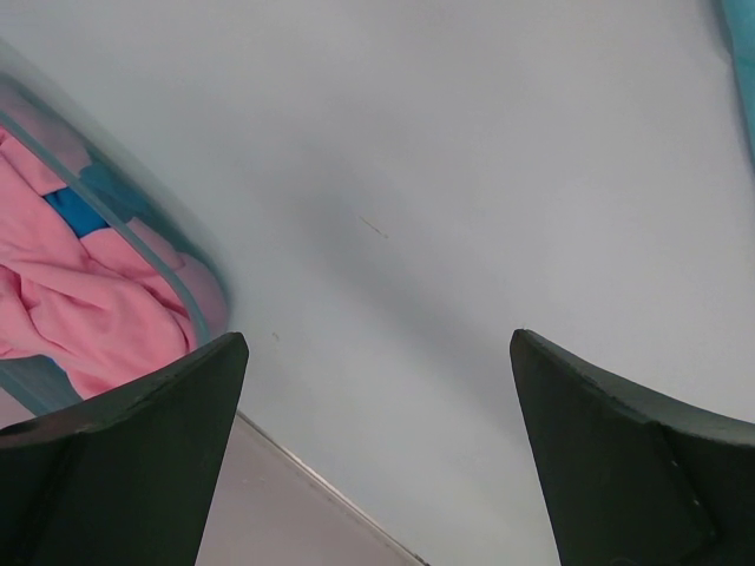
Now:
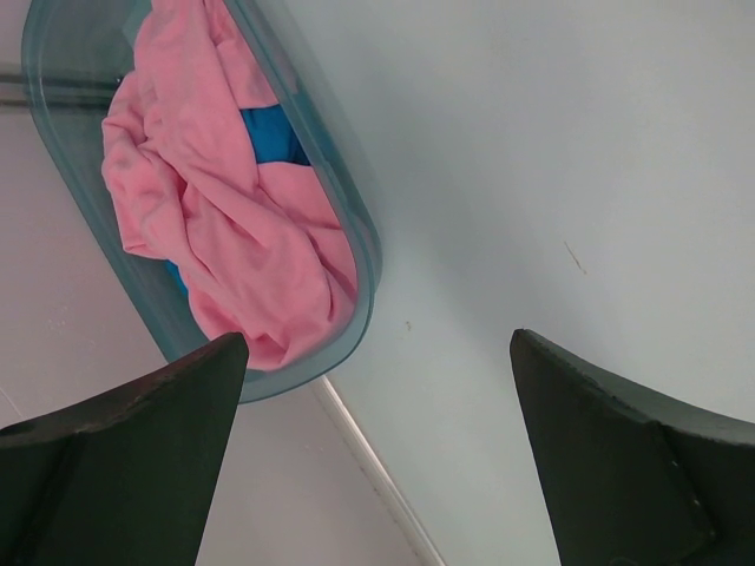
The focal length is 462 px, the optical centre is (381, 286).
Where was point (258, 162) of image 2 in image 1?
[79, 236]
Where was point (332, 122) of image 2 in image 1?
[140, 179]
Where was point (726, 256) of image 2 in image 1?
[480, 183]
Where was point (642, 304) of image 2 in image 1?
[441, 247]
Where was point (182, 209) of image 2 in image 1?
[22, 301]
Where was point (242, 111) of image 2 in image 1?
[45, 196]
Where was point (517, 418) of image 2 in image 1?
[395, 385]
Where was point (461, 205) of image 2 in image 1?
[270, 214]
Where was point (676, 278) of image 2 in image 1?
[455, 215]
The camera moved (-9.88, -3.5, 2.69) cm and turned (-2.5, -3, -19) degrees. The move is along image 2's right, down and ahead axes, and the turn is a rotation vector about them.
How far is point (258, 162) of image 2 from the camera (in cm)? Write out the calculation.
In image 1: (79, 236)
Lens distortion: small
Corrected for the turn = (79, 236) rotated by (2.5, 3, 19) degrees = (144, 128)
Parallax in x = 144 - 258 = -114 px
Pixels from centre = 144 - 381 = -237 px
Depth = (focal length × move right - pixels from centre × move ahead) / parallax = (462 × (-9.88) - (-237) × 2.69) / (-114) = (-4564.56 - (-637.53)) / (-114) = -3927.03 / (-114) = 34.4 cm
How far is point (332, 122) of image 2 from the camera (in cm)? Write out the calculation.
In image 1: (140, 179)
Lens distortion: small
Corrected for the turn = (140, 179) rotated by (2.5, 3, 19) degrees = (217, 92)
Parallax in x = 217 - 332 = -115 px
Pixels from centre = 217 - 381 = -164 px
Depth = (focal length × move right - pixels from centre × move ahead) / parallax = (462 × (-9.88) - (-164) × 2.69) / (-115) = (-4564.56 - (-441.16)) / (-115) = -4123.4 / (-115) = 35.9 cm
